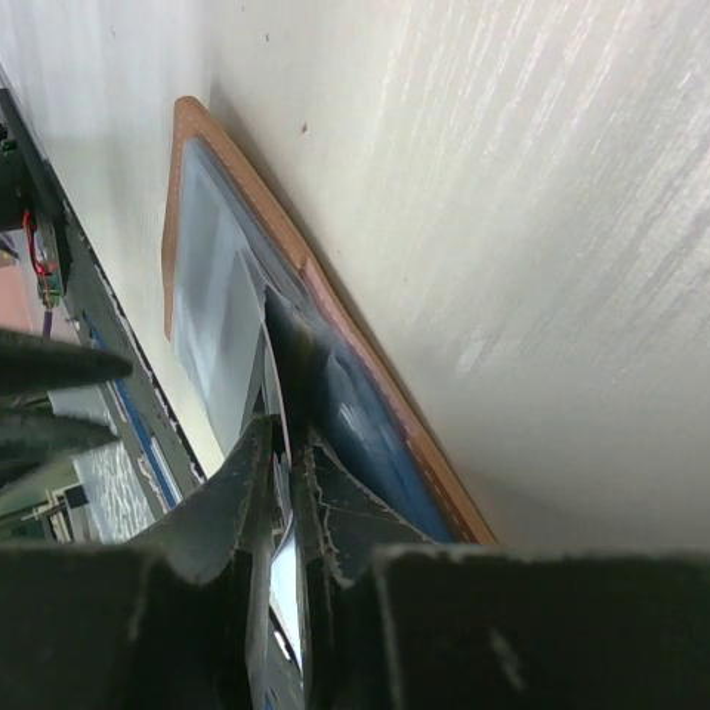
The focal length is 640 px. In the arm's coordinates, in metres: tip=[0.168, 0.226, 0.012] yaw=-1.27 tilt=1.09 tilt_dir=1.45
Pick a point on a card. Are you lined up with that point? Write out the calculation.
Card: pixel (268, 355)
Where the gripper would land if lowered straight down: (320, 416)
Error right in the picture ≈ -0.007 m
Error up in the picture ≈ 0.016 m
Picture right, in the arm's axes = (cos(yaw), sin(yaw)) = (cos(-1.27), sin(-1.27)) = (0.296, -0.955)
Picture up, in the arm's axes = (-sin(yaw), cos(yaw)) = (0.955, 0.296)
Move = error right × picture right + error up × picture up = -0.007 × (0.296, -0.955) + 0.016 × (0.955, 0.296) = (0.013, 0.011) m
Target = tip + move = (0.168, 0.226) + (0.013, 0.011) = (0.181, 0.237) m
Distance to move = √(0.013² + 0.011²) = 0.017 m
Lined up (within 0.02 m)? 0.017 < 0.02, so yes
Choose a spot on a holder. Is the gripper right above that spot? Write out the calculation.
Holder: pixel (361, 355)
Where the gripper would land if lowered straight down: (320, 416)
Error right in the picture ≈ 0.020 m
Error up in the picture ≈ 0.027 m
Picture right, in the arm's axes = (cos(yaw), sin(yaw)) = (cos(-1.27), sin(-1.27)) = (0.296, -0.955)
Picture up, in the arm's axes = (-sin(yaw), cos(yaw)) = (0.955, 0.296)
Move = error right × picture right + error up × picture up = 0.020 × (0.296, -0.955) + 0.027 × (0.955, 0.296) = (0.032, -0.011) m
Target = tip + move = (0.168, 0.226) + (0.032, -0.011) = (0.200, 0.215) m
Distance to move = √(0.032² + (-0.011)²) = 0.034 m
Lined up (within 0.02 m)? 0.034 ≥ 0.02, so no
